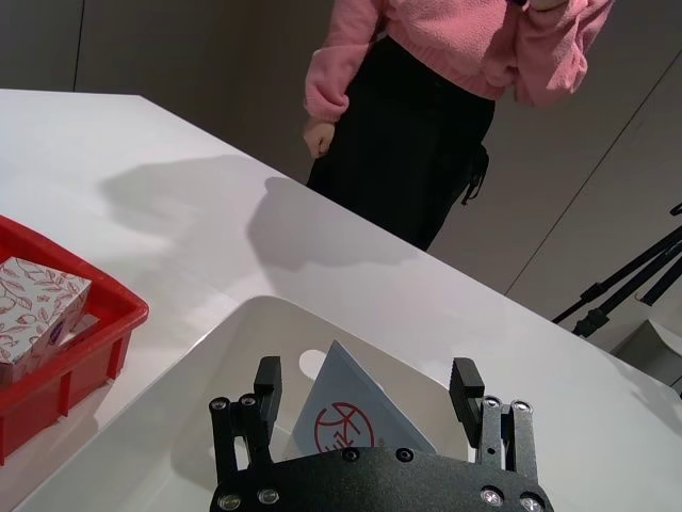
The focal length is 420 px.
- In the actual world, the surface at (250, 120) is how far from the surface at (331, 297)? Reply in plain English.
- The Euclidean distance from the surface at (250, 120) to the surface at (331, 297) measures 212 centimetres.
- For the surface at (118, 144) and the surface at (248, 88), whose distance to the camera is larger? Reply in plain English.
- Given the surface at (118, 144) and the surface at (248, 88), the farther one from the lens is the surface at (248, 88).
- Say whether the surface at (532, 281) is located less than 290 centimetres from the camera that shot this.
- Yes.
- Let me know the depth of the surface at (331, 297). Reply in plain English.
- The range from the camera to the surface at (331, 297) is 61 centimetres.
- What depth would a depth sensor at the camera report for the surface at (250, 120)? Reply in plain English.
- The estimated depth of the surface at (250, 120) from the camera is 248 centimetres.
- Depth of the surface at (172, 184) from the viewer? Reply in plain English.
- The camera is separated from the surface at (172, 184) by 71 centimetres.
